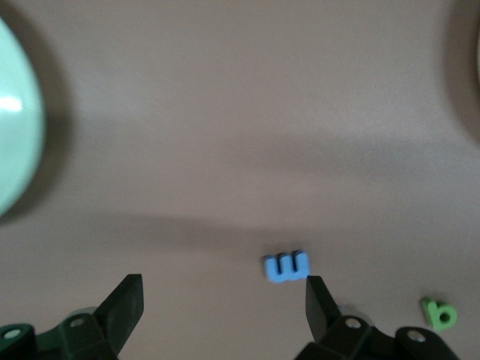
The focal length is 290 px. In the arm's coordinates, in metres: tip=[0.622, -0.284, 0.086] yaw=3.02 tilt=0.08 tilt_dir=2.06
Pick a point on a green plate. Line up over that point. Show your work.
Green plate: pixel (22, 123)
Spot straight below the gripper: (226, 237)
Offset right in the image ~ -0.153 m
Offset up in the image ~ 0.101 m
Image right, in the arm's axes = (cos(yaw), sin(yaw)) = (cos(3.02), sin(3.02)) = (-0.993, 0.121)
Image up, in the arm's axes = (-sin(yaw), cos(yaw)) = (-0.121, -0.993)
Move = offset right * image right + offset up * image up = -0.153 * (-0.993, 0.121) + 0.101 * (-0.121, -0.993) = (0.140, -0.119) m
Target = tip + move = (0.622, -0.284) + (0.140, -0.119) = (0.762, -0.403) m
Distance to move = sqrt(0.140**2 + (-0.119)**2) = 0.184 m
Lined up already (within 0.02 m)? 0.184 >= 0.02, so no
